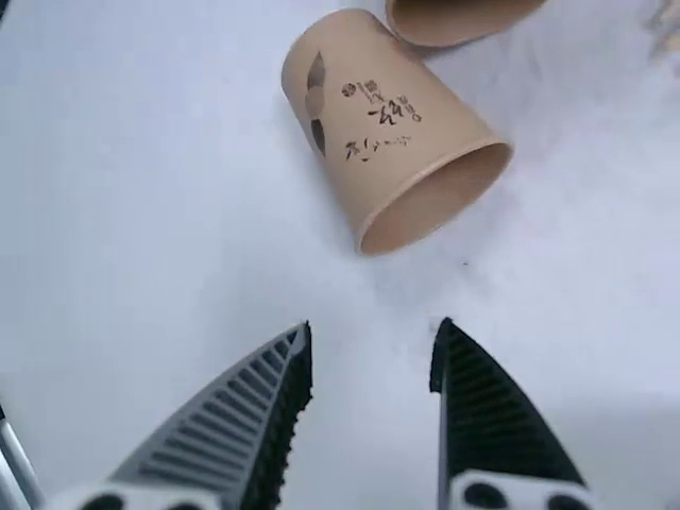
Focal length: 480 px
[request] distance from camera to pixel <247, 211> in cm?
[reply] 29.0
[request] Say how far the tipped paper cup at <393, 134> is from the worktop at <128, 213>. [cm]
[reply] 24.4
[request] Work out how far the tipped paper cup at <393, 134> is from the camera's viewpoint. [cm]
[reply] 17.0
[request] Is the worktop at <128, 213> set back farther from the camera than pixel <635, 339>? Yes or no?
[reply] yes
